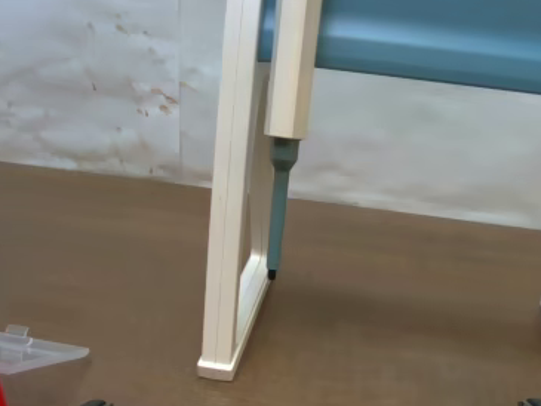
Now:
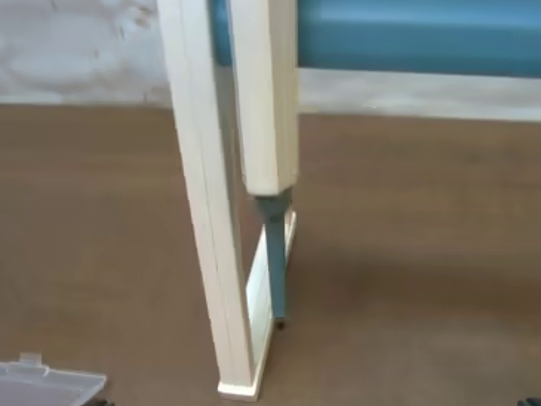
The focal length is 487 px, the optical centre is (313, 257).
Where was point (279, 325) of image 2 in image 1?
[255, 328]
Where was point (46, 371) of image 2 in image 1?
[30, 340]
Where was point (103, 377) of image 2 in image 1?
[85, 349]
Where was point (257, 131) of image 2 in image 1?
[286, 89]
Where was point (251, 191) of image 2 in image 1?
[271, 134]
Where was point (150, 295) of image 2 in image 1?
[139, 300]
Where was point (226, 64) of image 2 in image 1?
[264, 60]
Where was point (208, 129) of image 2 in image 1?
[243, 104]
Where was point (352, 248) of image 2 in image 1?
[326, 285]
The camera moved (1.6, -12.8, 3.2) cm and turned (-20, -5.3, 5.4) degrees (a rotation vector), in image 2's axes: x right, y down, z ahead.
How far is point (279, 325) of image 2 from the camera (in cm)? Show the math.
Match in image 1: (255, 328)
Lens distortion: small
Corrected for the turn = (255, 328) rotated by (20, 5.3, -5.4) degrees = (299, 159)
Disparity in y = 159 - 325 = -166 px
Pixels from centre = 159 - 257 = -98 px
Depth = (focal length * move down - pixels from centre * move ahead) / disparity = (487 * (-12.8) - (-98) * 3.2) / (-166) = (-6233.6 - (-313.6)) / (-166) = -5920 / (-166) = 35.7 cm
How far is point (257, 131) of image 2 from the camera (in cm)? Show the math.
Match in image 1: (286, 89)
Lens distortion: small
Corrected for the turn = (286, 89) rotated by (20, 5.3, -5.4) degrees = (302, -135)
Disparity in y = -135 - 131 = -266 px
Pixels from centre = -135 - 257 = -392 px
Depth = (focal length * move down - pixels from centre * move ahead) / disparity = (487 * (-12.8) - (-392) * 3.2) / (-266) = (-6233.6 - (-1254.4)) / (-266) = -4979.2 / (-266) = 18.7 cm
